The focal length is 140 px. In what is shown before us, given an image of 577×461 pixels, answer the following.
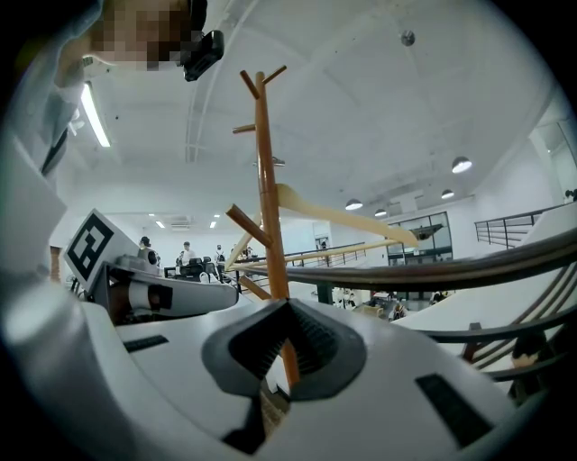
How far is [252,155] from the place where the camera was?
2850 mm

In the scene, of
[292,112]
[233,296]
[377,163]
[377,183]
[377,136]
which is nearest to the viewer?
[233,296]

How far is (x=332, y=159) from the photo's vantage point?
10.856 ft

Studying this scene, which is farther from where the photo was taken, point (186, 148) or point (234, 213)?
point (186, 148)

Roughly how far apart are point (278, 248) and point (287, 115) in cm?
285.7

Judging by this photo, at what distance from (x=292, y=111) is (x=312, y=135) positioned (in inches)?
29.11

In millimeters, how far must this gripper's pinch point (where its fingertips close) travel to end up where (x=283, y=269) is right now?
116

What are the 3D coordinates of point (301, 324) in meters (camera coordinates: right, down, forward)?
(0.009, 0.069, 0.087)

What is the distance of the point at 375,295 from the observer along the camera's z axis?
560.5cm

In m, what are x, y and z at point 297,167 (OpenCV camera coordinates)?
(0.223, -1.719, 3.487)

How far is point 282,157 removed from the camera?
311.2cm

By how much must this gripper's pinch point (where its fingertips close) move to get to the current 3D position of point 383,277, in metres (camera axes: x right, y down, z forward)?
(0.304, 0.099, 0.261)

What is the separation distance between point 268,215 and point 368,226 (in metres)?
0.163

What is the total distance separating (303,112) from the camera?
6.739ft

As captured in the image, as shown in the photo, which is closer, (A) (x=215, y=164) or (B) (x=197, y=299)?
(B) (x=197, y=299)

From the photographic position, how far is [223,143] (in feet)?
7.716

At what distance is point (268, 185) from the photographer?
0.790 ft

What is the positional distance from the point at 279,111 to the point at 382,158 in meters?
3.075

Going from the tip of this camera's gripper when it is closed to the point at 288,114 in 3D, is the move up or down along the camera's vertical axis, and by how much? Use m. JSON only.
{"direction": "up", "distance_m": 2.193}

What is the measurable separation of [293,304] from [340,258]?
6.008 m

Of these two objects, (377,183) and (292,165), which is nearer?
(292,165)

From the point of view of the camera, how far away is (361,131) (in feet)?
7.997

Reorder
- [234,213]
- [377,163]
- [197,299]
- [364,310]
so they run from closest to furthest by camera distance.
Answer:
[197,299] < [234,213] < [377,163] < [364,310]

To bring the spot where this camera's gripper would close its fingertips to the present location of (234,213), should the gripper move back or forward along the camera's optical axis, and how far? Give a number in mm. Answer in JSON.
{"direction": "forward", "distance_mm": 56}

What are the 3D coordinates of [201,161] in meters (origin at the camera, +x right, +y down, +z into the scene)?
(-2.018, -1.570, 2.590)

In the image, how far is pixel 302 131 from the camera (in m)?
2.486

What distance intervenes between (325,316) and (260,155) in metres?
0.282
